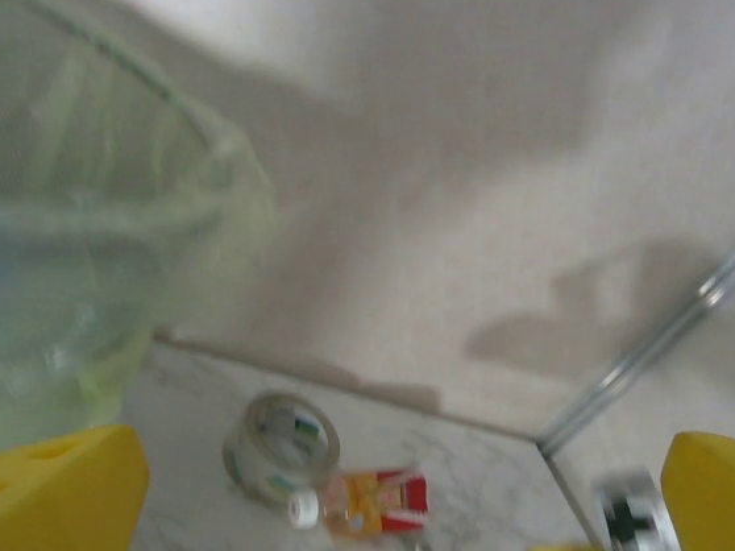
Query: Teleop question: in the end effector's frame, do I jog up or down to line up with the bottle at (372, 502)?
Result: down
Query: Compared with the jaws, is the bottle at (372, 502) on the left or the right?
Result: left
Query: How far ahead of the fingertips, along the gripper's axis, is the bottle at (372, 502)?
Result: around 246 millimetres
